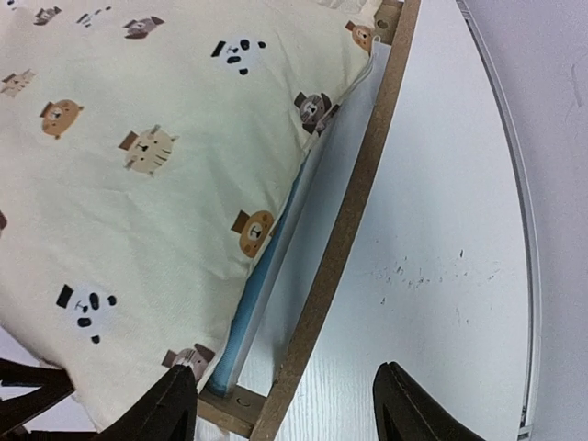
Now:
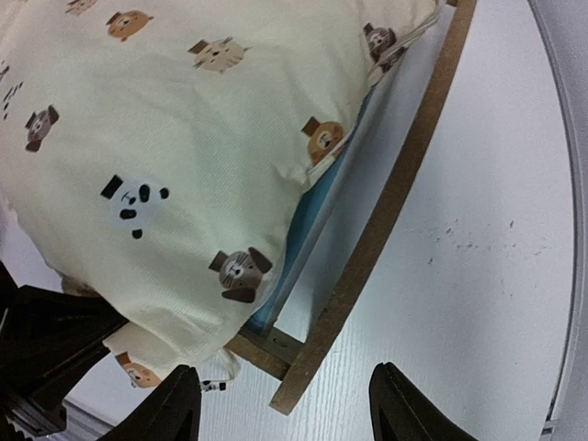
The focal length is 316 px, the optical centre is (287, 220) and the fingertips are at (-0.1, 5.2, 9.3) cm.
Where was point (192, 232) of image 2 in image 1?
[142, 335]
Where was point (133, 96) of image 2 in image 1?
[72, 204]
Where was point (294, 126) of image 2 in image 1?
[223, 226]
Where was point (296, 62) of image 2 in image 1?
[223, 150]
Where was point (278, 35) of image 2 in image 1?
[203, 120]
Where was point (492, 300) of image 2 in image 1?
[449, 328]
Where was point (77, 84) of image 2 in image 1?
[19, 188]
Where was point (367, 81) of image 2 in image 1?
[301, 154]
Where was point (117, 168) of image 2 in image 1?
[66, 278]
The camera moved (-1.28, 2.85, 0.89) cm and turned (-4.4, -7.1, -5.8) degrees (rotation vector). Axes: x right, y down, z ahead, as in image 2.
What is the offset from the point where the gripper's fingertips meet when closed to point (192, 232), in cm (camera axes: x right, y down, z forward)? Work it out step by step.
In image 1: (142, 335)
Lens distortion: too large to triangulate
Estimated depth ≈ 13.5 cm
Right of the camera = (x − centre x) × depth / focal length = (192 − 287) × 13.5 / 316 = -4.1 cm
Down from the camera = (y − centre y) × depth / focal length = (232 − 220) × 13.5 / 316 = 0.5 cm
From the fingertips = (right, down, depth) − fingertips = (-4.1, 0.5, 13.5) − (-0.1, 5.2, 9.3) = (-4.0, -4.7, 4.2) cm
Between the fingers? no
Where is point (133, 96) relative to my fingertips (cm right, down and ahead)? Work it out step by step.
In image 1: (72, 204)
Lens distortion: too large to triangulate
Estimated depth ≈ 13.4 cm
Right of the camera ≈ -7.6 cm
Down from the camera ≈ -6.1 cm
From the fingertips = (right, down, depth) − fingertips = (-7.6, -6.1, 13.4) − (-0.1, 5.2, 9.3) = (-7.5, -11.3, 4.1) cm
Between the fingers? no
